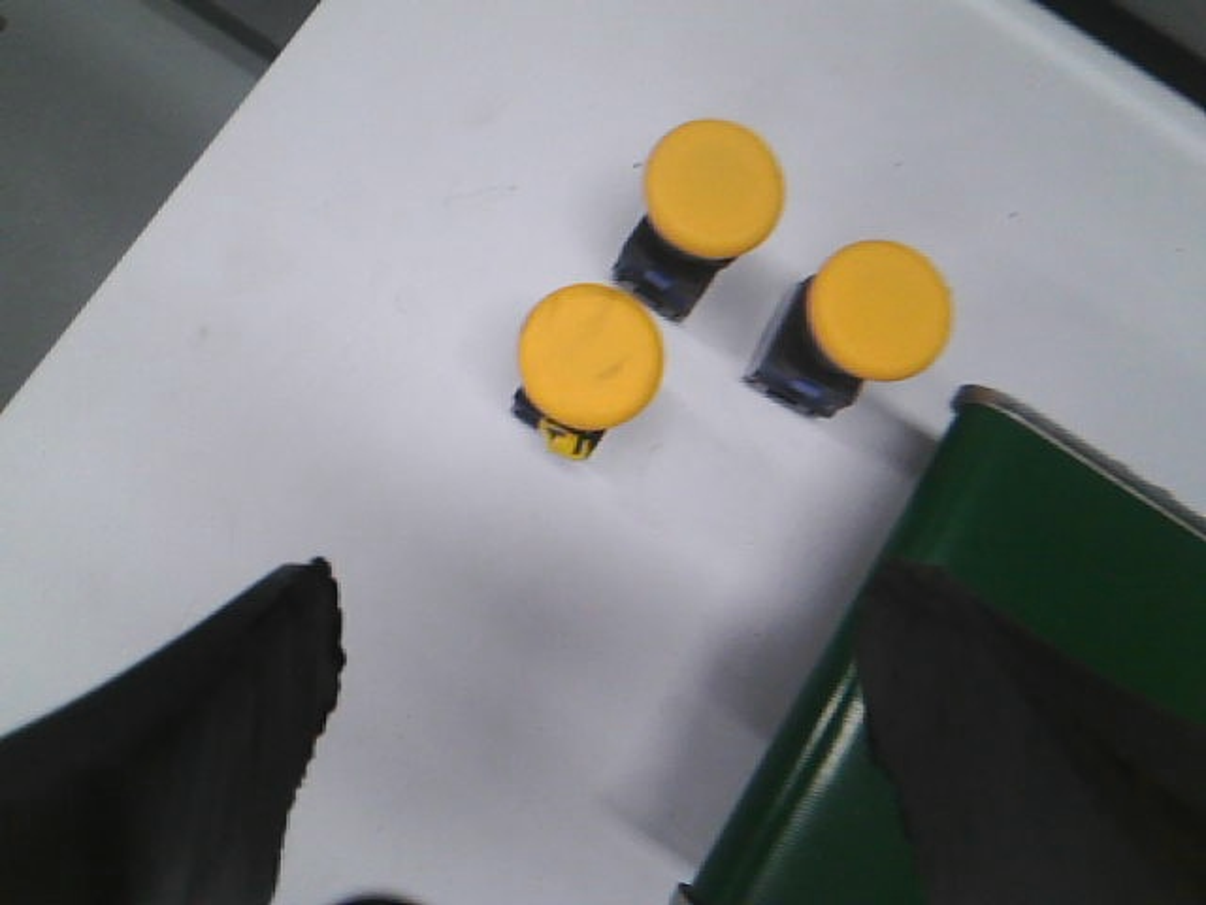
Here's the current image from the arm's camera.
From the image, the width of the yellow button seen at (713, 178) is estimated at 3.6cm.
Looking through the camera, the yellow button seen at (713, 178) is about 24.3cm away.
